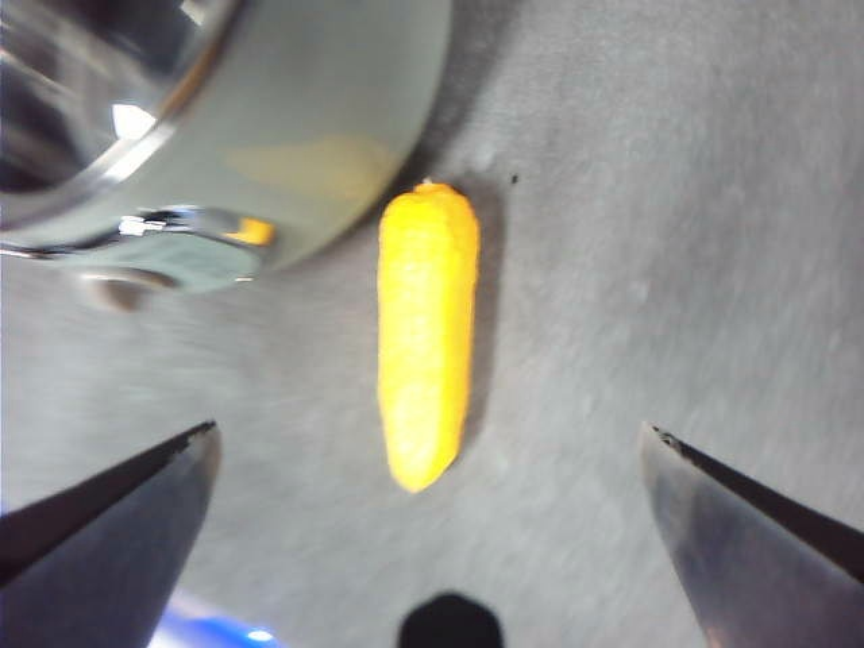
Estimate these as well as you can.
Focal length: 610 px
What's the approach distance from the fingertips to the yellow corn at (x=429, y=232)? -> About 15.4 centimeters, forward only.
